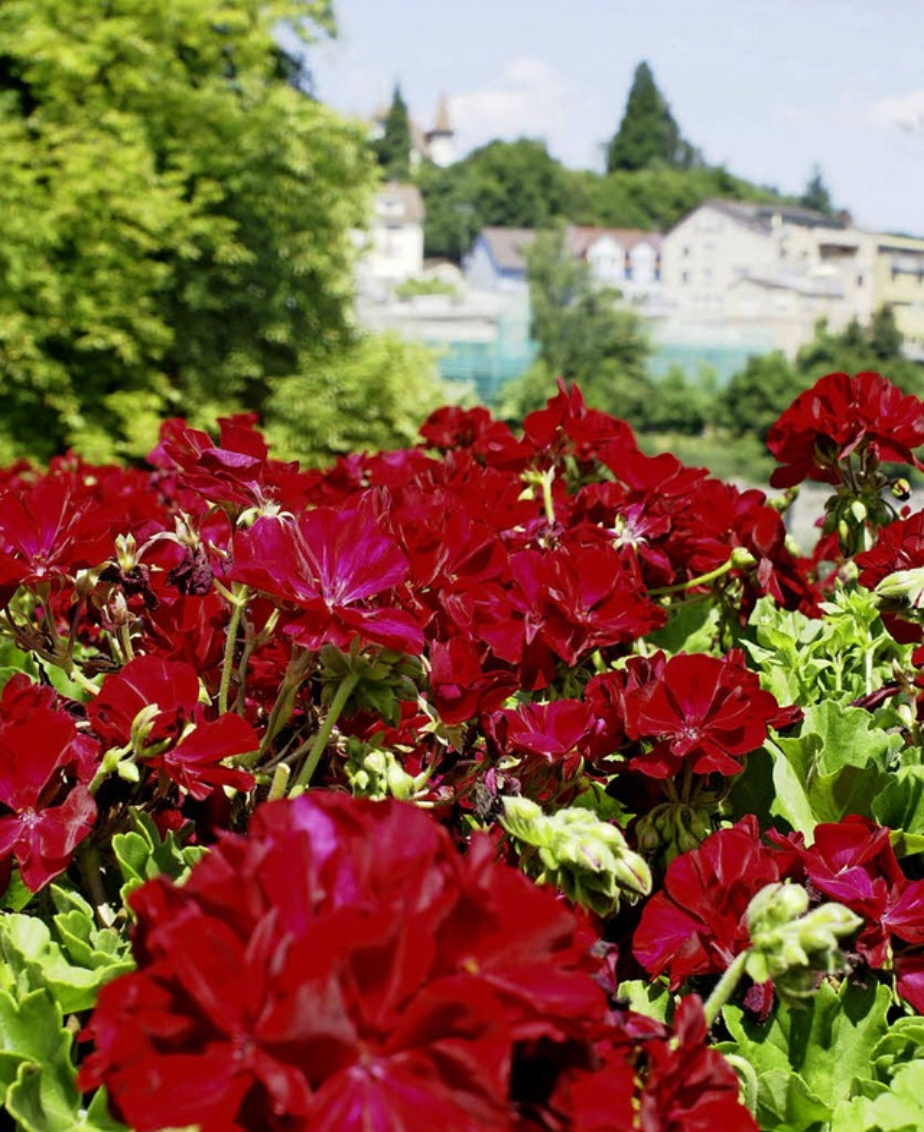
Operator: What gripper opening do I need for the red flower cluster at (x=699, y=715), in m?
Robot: Roughly 0.041 meters.
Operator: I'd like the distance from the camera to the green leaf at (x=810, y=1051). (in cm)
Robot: Close to 53.0 centimeters.
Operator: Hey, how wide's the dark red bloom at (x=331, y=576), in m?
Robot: roughly 0.058 meters
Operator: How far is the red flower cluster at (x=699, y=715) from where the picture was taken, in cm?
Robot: I'd say 53.3 centimeters.
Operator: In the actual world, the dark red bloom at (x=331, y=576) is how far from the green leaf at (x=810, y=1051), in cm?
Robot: Straight line: 18.8 centimeters.
